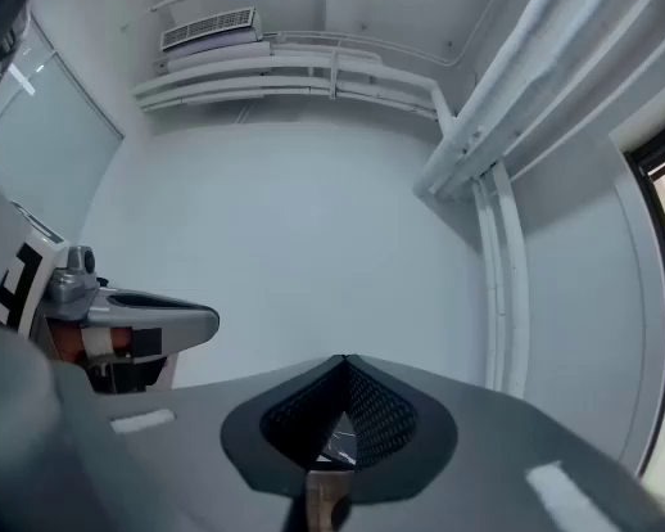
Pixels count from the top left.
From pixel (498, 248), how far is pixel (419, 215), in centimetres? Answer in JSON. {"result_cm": 61.0}
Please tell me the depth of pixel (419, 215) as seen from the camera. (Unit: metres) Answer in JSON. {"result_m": 1.315}
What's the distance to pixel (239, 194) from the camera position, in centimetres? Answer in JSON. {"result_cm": 126.5}
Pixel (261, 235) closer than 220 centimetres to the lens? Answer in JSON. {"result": true}
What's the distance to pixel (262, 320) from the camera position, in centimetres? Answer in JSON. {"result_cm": 108.8}
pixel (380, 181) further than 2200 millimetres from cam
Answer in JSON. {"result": false}
